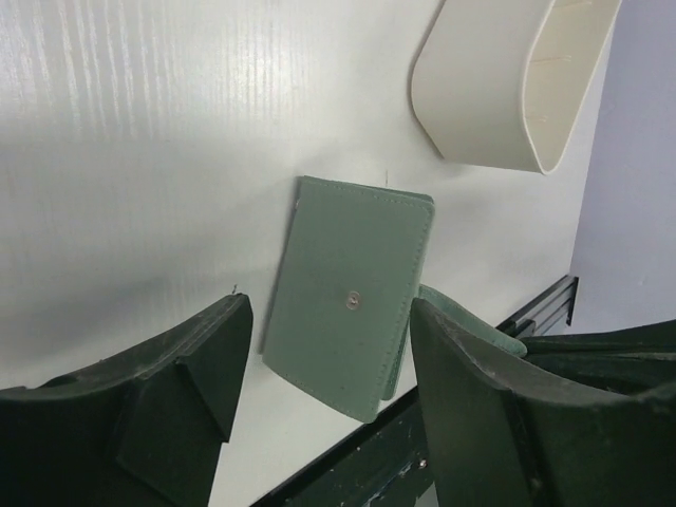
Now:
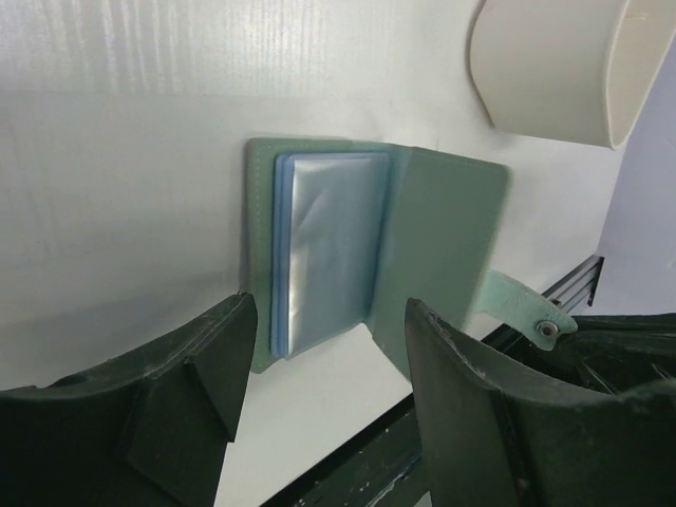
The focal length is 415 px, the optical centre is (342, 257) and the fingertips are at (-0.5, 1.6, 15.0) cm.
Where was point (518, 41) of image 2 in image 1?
[449, 84]
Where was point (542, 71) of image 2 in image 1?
[471, 109]
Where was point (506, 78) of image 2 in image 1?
[443, 116]
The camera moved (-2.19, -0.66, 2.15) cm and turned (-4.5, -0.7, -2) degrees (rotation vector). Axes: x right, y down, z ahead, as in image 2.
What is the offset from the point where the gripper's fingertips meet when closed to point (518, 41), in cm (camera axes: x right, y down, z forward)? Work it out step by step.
Match in image 1: (449, 84)
Lens distortion: small
Without the rotation = (449, 84) rotated by (4.5, 0.7, 2) degrees = (465, 48)
Parallax in x = 465 - 518 = -53 px
Pixels from centre = 465 - 342 = 123 px
Depth = (focal length * move right - pixels from centre * move ahead) / parallax = (415 * (-2.19) - 123 * 2.15) / (-53) = (-908.85 - 264.45) / (-53) = -1173.3 / (-53) = 22.1 cm
Right of the camera ~ 9.5 cm
Down from the camera ~ -11.7 cm
From the fingertips = (right, down, depth) - fingertips = (9.5, -11.7, 22.1) - (-0.5, 1.6, 15.0) = (10.0, -13.3, 7.1) cm
Between the fingers? no
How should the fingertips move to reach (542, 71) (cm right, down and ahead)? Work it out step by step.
Match in image 1: (471, 109)
Lens distortion: small
Without the rotation = (471, 109) rotated by (4.5, 0.7, 2) degrees = (487, 75)
Parallax in x = 487 - 542 = -55 px
Pixels from centre = 487 - 342 = 145 px
Depth = (focal length * move right - pixels from centre * move ahead) / parallax = (415 * (-2.19) - 145 * 2.15) / (-55) = (-908.85 - 311.75) / (-55) = -1220.6 / (-55) = 22.2 cm
Right of the camera ~ 10.8 cm
Down from the camera ~ -10.1 cm
From the fingertips = (right, down, depth) - fingertips = (10.8, -10.1, 22.2) - (-0.5, 1.6, 15.0) = (11.3, -11.7, 7.2) cm
Between the fingers? no
